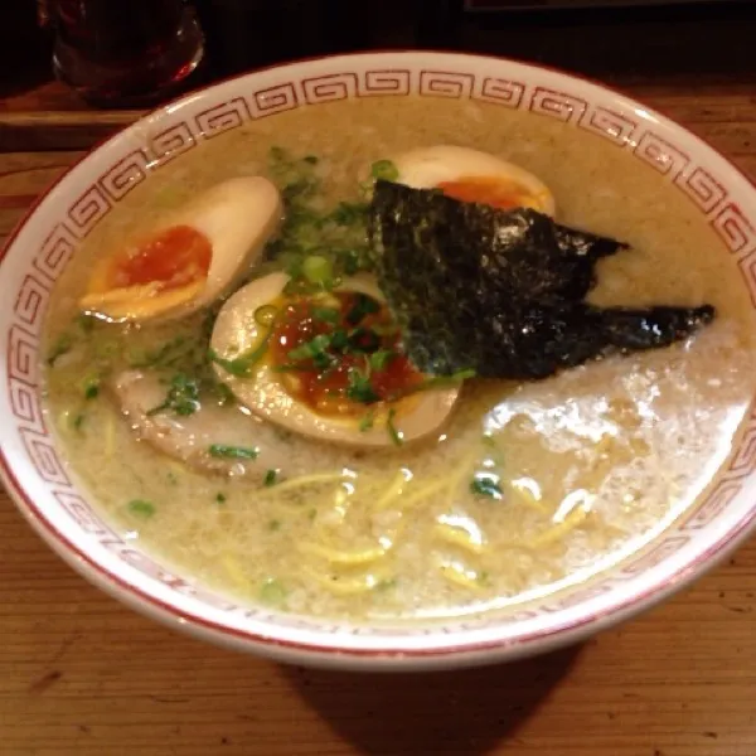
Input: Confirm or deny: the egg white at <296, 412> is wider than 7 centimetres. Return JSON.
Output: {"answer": false}
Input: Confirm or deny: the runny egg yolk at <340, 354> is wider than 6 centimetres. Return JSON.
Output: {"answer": false}
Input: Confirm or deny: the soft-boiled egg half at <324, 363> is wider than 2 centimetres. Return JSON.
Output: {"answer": true}
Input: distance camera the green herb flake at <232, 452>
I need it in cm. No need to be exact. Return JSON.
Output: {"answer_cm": 34}
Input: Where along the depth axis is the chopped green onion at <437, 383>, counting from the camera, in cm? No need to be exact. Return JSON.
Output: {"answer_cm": 34}
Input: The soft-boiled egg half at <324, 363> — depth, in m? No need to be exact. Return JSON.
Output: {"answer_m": 0.34}
